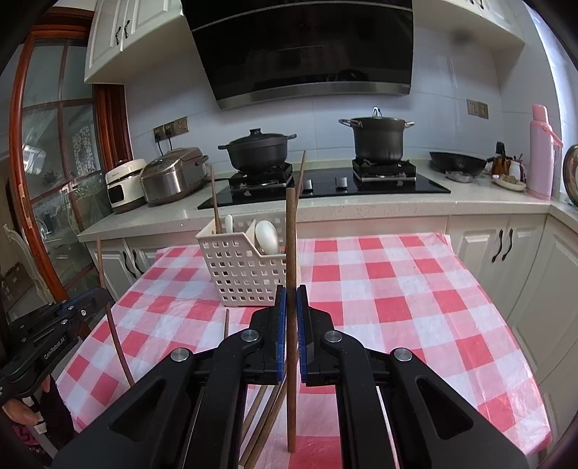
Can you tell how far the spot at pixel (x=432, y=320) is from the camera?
0.281 meters
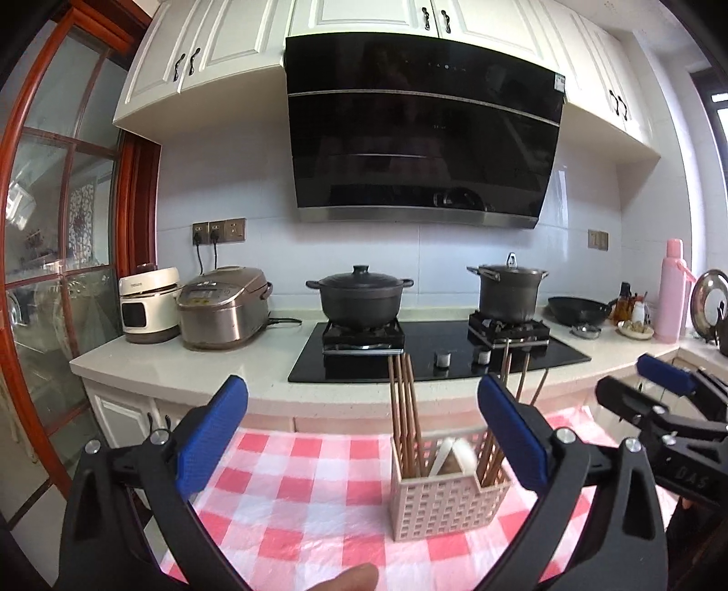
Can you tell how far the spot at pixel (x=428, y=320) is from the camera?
1.022 meters
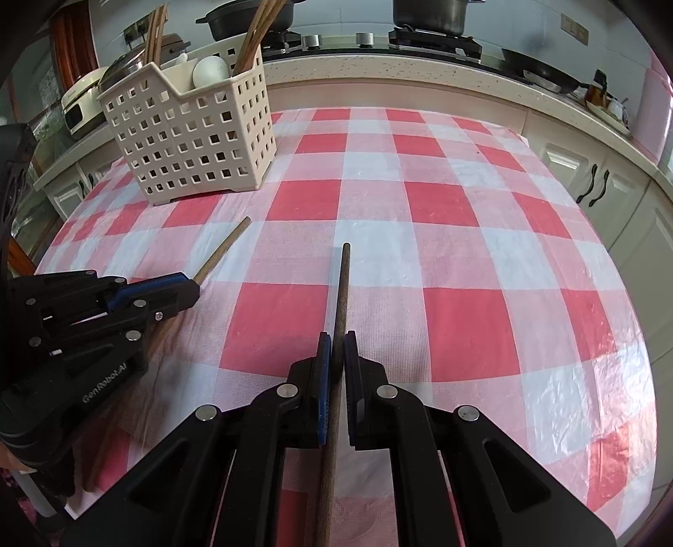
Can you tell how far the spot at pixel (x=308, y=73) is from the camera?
0.308 meters
